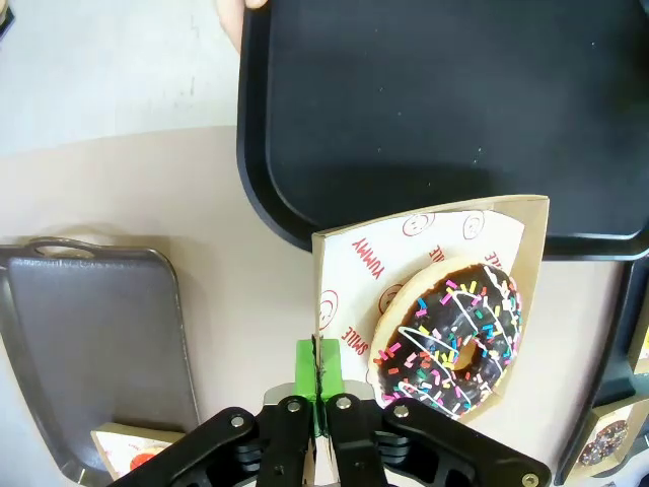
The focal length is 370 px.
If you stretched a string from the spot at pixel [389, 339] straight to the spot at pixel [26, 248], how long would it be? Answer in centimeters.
Roughly 40.6 cm.
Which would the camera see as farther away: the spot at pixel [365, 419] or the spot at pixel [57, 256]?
The spot at pixel [57, 256].
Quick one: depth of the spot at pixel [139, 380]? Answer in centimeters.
Roughly 36.4 cm.
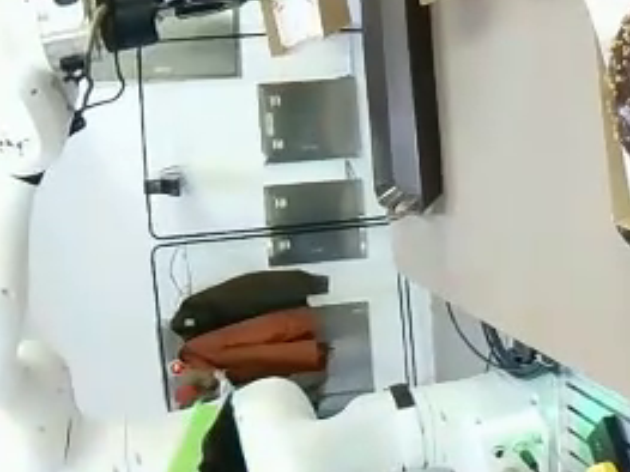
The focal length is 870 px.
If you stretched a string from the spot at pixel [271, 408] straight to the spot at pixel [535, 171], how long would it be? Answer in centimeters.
Roughly 53.7 cm.
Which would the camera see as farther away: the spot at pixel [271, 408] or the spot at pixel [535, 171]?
The spot at pixel [271, 408].
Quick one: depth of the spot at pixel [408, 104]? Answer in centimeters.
Roughly 104.2 cm.
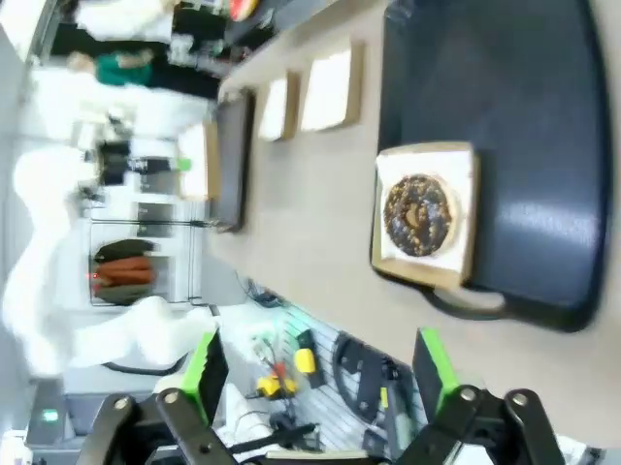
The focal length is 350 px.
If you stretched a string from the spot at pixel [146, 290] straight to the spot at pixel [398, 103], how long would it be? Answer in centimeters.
Roughly 406.9 cm.
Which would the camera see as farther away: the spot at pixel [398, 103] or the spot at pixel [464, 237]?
The spot at pixel [398, 103].
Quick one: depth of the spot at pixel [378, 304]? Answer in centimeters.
Roughly 47.5 cm.
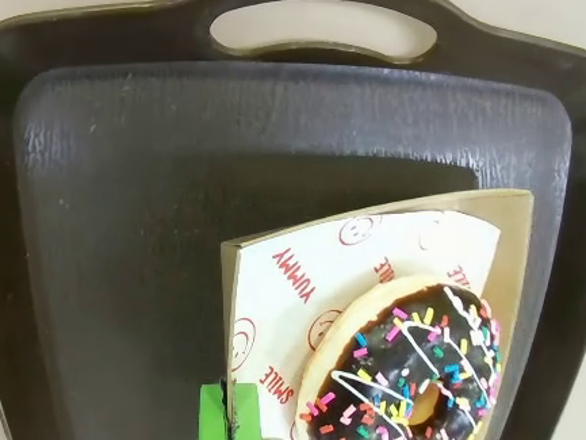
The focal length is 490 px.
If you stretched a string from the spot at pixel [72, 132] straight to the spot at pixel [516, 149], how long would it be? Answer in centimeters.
Roughly 19.3 cm.
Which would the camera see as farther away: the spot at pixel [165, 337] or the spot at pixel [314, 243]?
The spot at pixel [165, 337].
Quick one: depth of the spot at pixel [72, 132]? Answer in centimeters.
Roughly 18.4 cm.
